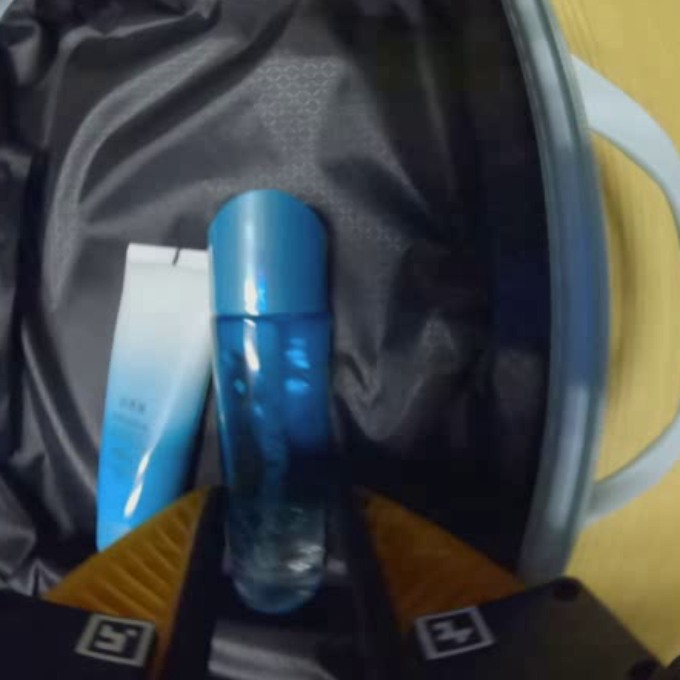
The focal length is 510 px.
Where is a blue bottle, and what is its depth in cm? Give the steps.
Pixel: (268, 368)
Endpoints: (214, 404), (331, 400)
Apparent size = √((331 − 214)² + (404 − 400)²) = 117 px
Physical size ≈ 3.4 cm
Depth = focal length × physical size / apparent size = 510 × 3.4 / 117 = 14.8 cm
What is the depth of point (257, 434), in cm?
13.8
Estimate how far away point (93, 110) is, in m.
0.203
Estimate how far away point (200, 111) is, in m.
0.185
